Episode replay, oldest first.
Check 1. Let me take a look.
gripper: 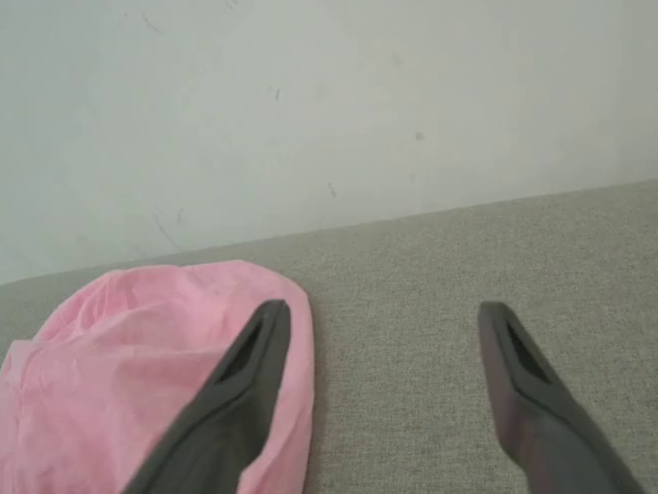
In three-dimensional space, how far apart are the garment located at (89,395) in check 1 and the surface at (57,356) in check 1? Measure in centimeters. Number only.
3.2

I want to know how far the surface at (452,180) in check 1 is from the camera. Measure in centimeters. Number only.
59.4

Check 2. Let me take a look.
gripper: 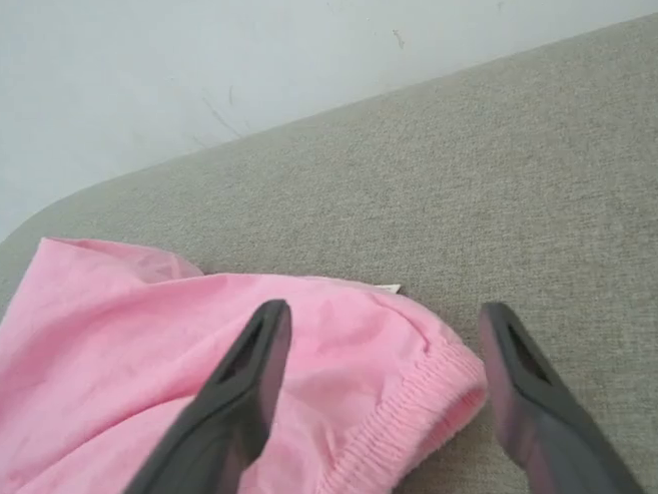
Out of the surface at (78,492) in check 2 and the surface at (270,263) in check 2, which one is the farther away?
surface at (270,263) in check 2

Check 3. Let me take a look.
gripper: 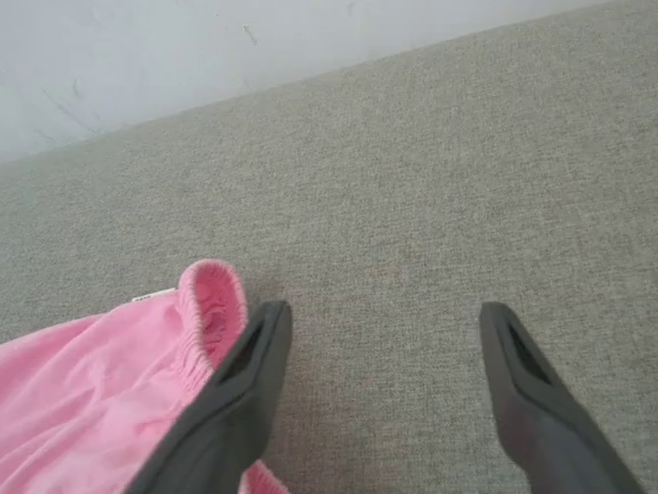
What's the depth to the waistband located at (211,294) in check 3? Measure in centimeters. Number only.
22.2

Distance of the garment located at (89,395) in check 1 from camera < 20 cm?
no

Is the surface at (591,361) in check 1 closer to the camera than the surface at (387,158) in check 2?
yes

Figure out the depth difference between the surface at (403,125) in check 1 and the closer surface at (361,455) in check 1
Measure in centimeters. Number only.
34.0

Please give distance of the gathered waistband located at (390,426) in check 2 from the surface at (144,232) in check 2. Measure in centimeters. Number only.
29.9

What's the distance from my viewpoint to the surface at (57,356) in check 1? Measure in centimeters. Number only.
25.6

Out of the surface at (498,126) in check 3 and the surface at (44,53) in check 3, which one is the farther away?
surface at (44,53) in check 3

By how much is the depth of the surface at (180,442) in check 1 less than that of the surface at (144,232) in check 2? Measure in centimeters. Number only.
32.1

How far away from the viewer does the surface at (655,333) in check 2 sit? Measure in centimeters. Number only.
15.3

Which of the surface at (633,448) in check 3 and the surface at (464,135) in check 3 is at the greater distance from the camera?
surface at (464,135) in check 3

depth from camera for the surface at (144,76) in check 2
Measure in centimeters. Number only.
65.0

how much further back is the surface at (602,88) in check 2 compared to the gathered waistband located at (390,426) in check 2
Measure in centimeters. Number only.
11.1

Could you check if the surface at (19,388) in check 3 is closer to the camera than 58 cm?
yes

